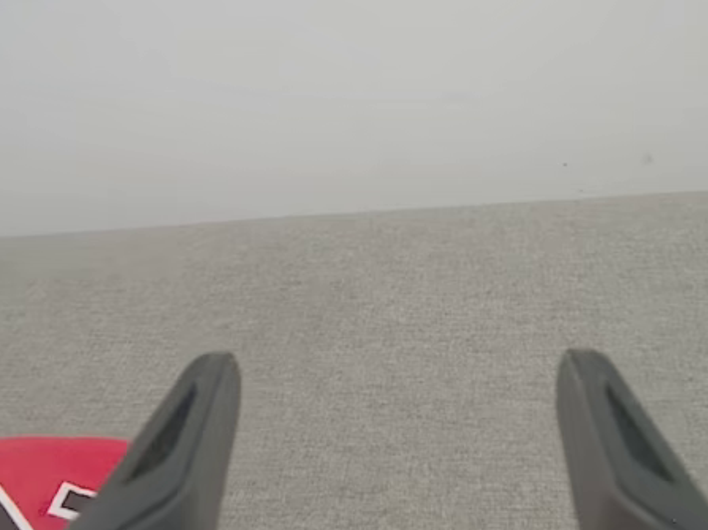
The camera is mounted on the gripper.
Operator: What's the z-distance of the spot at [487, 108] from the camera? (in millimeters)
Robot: Somewhere near 642 millimeters.
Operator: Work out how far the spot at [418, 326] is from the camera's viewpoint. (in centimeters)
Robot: Approximately 37 centimeters.
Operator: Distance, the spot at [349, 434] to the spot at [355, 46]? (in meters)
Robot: The distance is about 0.40 meters.
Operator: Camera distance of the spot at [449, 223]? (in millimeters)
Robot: It's about 462 millimeters away.
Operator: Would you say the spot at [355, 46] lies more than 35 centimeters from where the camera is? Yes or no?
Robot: Yes.
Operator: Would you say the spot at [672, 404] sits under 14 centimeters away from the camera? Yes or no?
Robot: No.
